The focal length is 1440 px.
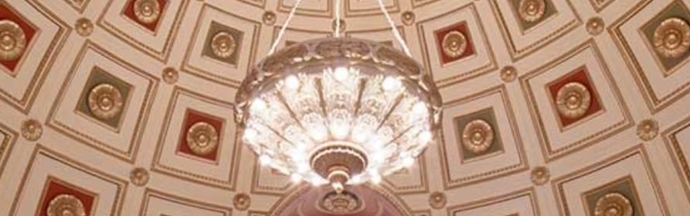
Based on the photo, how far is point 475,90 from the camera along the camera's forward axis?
24953mm

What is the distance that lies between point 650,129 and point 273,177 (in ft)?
21.7

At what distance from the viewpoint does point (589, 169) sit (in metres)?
24.3

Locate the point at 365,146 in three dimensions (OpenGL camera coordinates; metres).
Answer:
(0.24, -0.46, -17.19)

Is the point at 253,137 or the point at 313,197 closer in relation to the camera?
the point at 253,137

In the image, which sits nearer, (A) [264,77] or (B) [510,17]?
(A) [264,77]

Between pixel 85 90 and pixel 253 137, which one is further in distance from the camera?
pixel 85 90

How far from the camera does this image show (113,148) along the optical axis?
24.5 metres

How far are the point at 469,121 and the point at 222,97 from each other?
14.3 feet

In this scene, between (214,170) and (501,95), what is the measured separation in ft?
17.1

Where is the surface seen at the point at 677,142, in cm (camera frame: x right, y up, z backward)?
(538, -56, -2328)

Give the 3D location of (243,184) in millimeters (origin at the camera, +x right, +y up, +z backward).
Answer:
(-1795, -1356, -25449)

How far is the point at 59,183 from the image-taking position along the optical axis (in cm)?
2407

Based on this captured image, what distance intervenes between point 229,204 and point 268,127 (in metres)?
8.30

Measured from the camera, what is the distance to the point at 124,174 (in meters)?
24.7

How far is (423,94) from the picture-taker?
1749 cm

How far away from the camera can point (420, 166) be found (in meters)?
25.3

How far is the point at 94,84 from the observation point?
24.2 metres

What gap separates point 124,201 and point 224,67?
2888 mm

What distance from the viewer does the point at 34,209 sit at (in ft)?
77.6

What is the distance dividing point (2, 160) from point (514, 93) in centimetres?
868
